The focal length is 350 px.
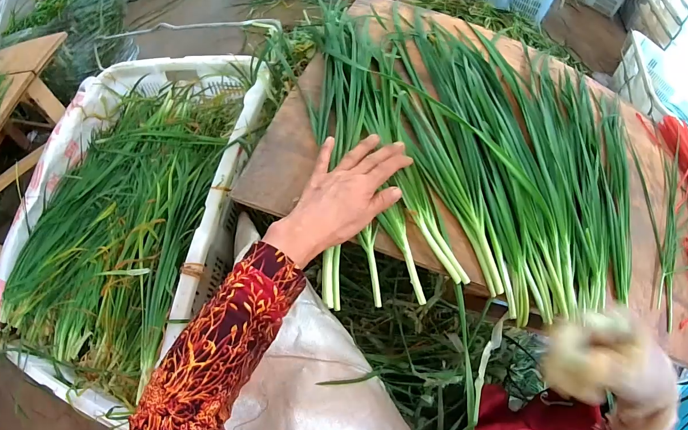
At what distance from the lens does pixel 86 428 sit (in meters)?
0.634

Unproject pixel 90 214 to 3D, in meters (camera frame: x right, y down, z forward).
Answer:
(-0.498, -0.014, 0.559)

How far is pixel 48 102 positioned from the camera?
2.187ft

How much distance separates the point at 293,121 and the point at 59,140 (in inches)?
21.68

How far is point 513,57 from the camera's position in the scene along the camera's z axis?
494mm

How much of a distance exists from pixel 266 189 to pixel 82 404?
427mm

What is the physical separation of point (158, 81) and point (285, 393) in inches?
28.18

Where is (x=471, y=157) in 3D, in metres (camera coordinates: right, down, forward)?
(0.148, -0.068, 0.387)

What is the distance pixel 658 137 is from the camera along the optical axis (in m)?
0.457

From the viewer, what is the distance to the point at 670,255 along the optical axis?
0.348 meters

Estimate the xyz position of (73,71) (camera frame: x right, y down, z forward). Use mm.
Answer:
(-985, -559, 924)

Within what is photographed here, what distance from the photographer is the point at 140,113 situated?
69.8 centimetres

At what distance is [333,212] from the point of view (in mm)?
322

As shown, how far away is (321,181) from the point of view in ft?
1.153

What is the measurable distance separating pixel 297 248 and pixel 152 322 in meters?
0.281

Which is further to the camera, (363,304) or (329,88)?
(363,304)

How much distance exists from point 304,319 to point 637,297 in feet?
1.403

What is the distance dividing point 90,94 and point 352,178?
0.688 meters

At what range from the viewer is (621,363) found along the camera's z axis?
132mm
